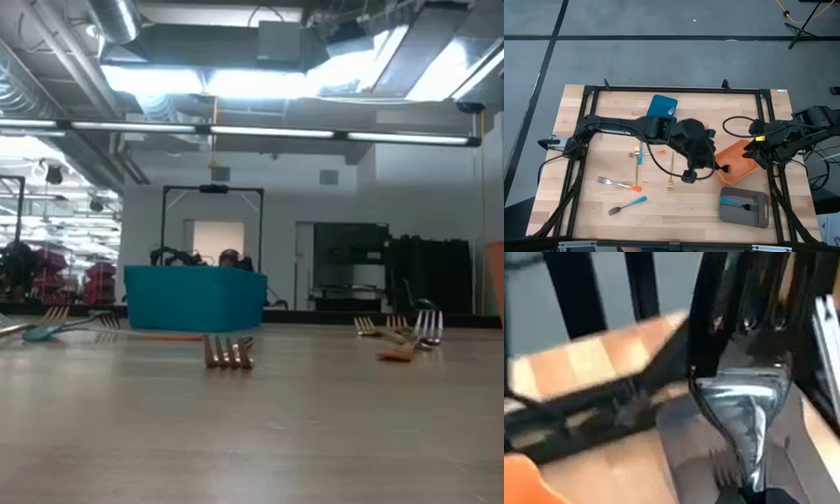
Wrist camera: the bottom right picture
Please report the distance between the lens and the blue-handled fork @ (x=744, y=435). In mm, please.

106 millimeters

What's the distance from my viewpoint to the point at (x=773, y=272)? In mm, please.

103 millimeters

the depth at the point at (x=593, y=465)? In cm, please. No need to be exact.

50 centimeters

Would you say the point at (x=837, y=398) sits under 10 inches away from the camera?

nope

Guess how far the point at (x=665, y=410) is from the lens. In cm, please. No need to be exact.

44 centimeters

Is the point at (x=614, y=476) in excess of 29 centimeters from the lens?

yep

